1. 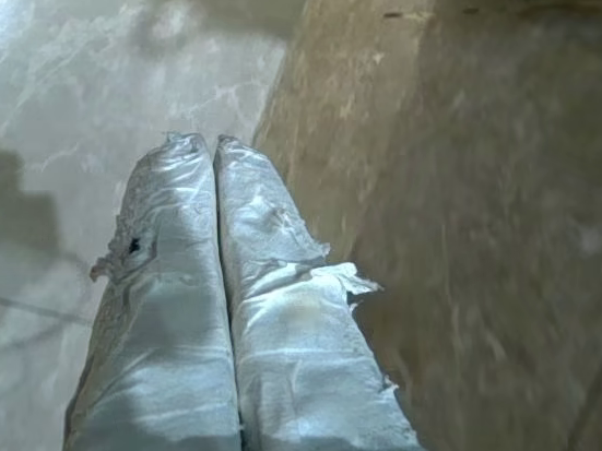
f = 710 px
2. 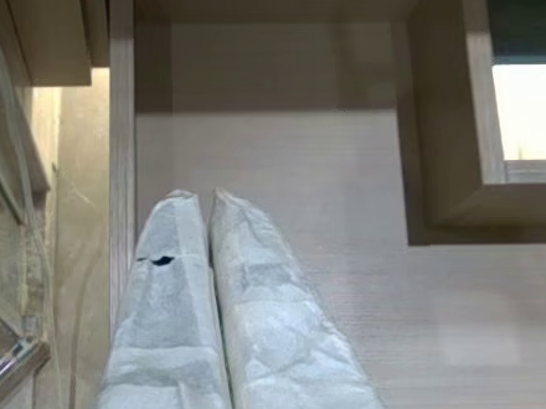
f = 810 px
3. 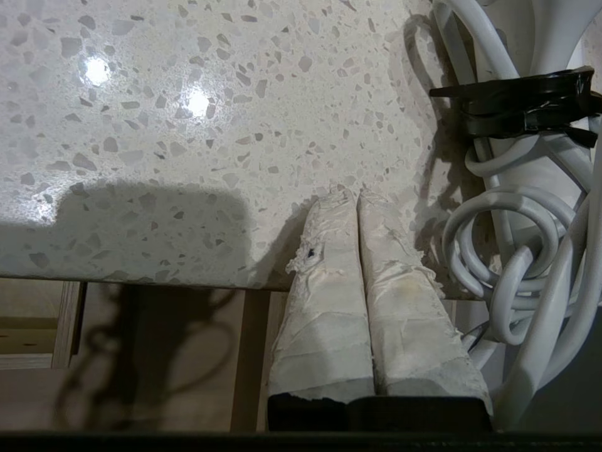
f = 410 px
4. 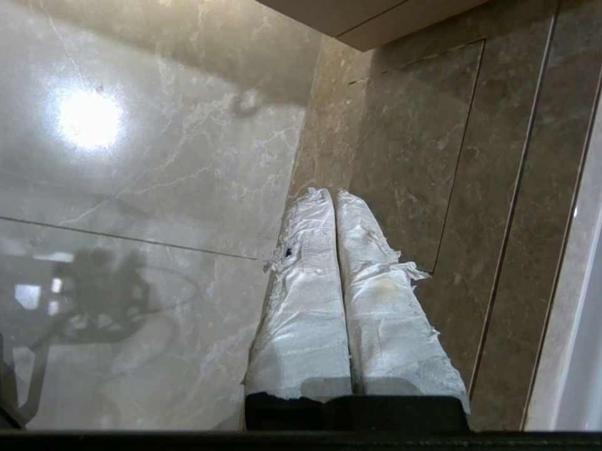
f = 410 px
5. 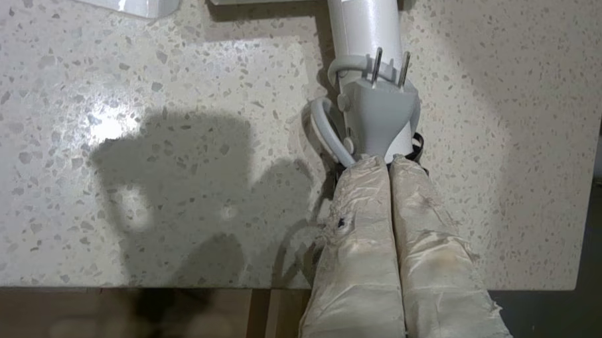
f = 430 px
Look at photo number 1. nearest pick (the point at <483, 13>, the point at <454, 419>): the point at <454, 419>
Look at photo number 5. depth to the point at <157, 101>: 8.3 inches
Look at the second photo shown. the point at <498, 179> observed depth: 23.3 inches
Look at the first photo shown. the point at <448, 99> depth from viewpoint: 19.9 inches
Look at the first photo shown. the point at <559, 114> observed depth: 16.9 inches
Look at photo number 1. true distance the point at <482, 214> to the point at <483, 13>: 5.6 inches
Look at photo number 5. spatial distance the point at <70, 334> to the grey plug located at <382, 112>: 28.9 inches
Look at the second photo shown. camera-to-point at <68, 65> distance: 27.9 inches
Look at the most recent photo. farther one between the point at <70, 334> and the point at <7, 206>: the point at <70, 334>
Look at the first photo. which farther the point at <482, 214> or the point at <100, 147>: the point at <100, 147>
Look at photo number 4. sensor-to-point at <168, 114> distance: 28.4 inches
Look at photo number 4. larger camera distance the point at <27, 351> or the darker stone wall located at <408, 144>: the point at <27, 351>
